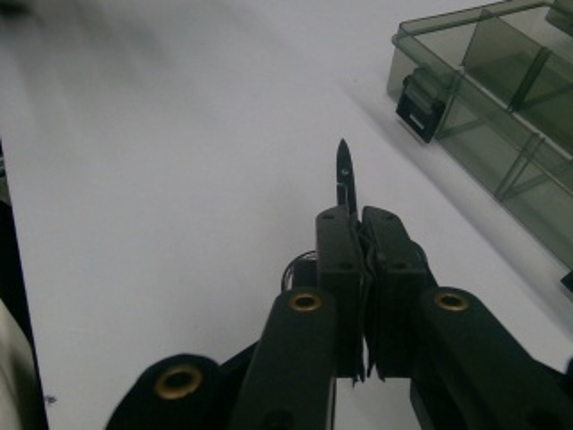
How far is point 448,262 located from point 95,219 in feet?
0.501

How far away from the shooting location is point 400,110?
0.692 ft

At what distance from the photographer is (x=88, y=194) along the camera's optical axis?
0.182 m

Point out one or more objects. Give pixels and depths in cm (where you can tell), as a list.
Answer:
- scissors [344,176]
- box [570,135]: 19.5 cm

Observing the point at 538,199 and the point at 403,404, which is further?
the point at 538,199

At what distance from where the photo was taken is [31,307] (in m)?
0.150

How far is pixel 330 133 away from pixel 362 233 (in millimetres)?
123

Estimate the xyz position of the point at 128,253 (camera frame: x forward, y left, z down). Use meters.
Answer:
(0.164, 0.064, 0.016)

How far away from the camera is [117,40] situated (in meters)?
0.259

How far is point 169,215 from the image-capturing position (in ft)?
0.577

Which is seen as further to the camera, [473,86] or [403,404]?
[473,86]

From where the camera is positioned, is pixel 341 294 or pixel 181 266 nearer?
pixel 341 294

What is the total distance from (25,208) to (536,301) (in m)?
0.219

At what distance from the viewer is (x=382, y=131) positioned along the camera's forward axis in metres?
0.212

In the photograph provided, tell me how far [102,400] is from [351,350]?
0.315 ft

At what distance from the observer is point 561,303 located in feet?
0.494

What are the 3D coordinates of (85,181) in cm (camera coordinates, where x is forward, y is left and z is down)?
(18.7, 9.2, -1.5)

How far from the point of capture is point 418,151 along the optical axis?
203 mm
